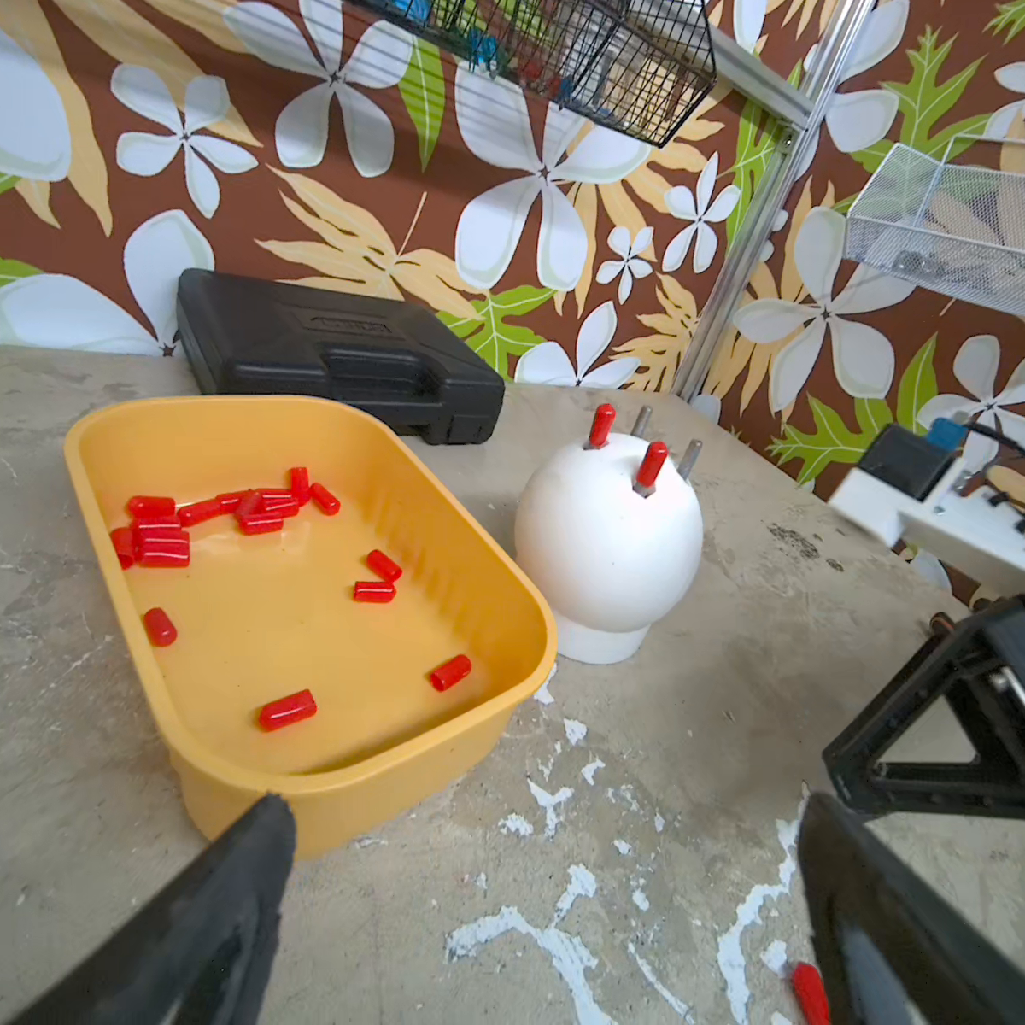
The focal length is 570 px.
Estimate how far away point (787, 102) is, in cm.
74.0
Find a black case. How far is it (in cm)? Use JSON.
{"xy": [270, 336], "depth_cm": 42.9}
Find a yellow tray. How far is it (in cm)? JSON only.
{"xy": [276, 631], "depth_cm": 29.5}
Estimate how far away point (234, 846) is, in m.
0.080
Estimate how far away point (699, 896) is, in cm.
26.3
